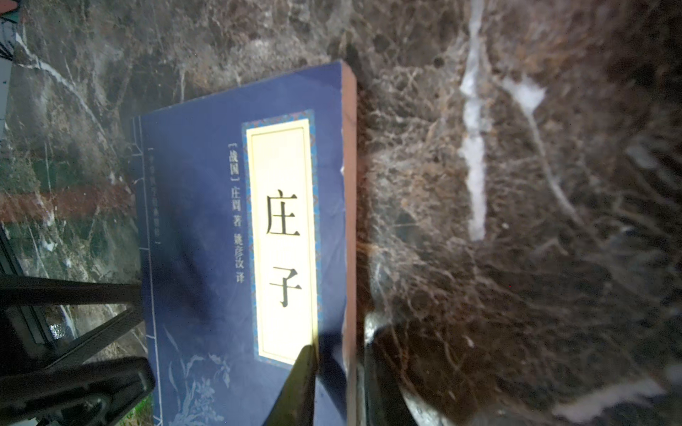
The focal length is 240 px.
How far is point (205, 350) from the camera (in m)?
0.12
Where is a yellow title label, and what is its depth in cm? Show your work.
Pixel: (278, 144)
Endpoints: (277, 124), (290, 364)
Size in pixels = √((290 − 277)² + (364 − 124)²) = 240 px
True size ≈ 8.9 cm
Distance from the camera = focal length × true size ÷ size in pixels = 240 × 8.9 ÷ 240 = 8.9 cm
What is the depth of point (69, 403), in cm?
8.0
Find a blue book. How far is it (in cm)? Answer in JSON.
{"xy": [245, 156], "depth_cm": 9.8}
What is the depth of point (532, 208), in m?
0.07
